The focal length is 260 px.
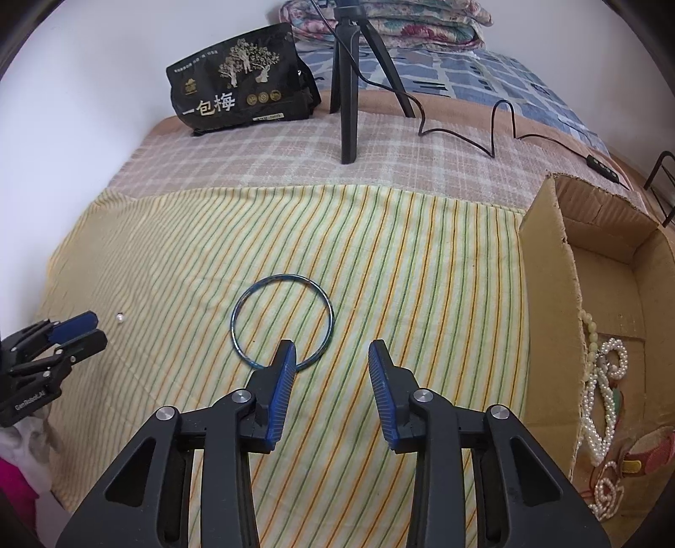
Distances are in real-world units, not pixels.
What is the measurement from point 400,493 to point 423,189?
22.1 centimetres

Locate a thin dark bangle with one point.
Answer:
(282, 323)

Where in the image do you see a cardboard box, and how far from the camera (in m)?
(544, 295), 0.112 m

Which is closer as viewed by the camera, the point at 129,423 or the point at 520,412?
the point at 520,412

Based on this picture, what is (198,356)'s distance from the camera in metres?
0.157

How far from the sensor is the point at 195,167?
11.23 inches

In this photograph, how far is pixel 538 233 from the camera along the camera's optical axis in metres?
0.126

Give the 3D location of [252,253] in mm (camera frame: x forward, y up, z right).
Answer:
(193, 20, -61)

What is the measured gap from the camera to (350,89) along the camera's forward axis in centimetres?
20.4

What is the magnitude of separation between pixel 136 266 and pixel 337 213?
0.687ft

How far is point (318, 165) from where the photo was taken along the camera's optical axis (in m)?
0.242

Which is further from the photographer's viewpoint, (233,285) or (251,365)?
(233,285)

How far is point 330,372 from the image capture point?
0.465 ft

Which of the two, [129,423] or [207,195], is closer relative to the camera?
[129,423]

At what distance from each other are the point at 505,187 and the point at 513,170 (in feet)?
0.127

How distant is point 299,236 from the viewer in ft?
0.633

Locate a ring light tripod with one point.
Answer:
(348, 84)

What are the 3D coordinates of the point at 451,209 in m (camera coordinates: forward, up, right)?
(0.185, 0.056, 0.095)

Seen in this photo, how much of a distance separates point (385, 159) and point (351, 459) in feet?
0.815

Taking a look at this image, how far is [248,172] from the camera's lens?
0.251m
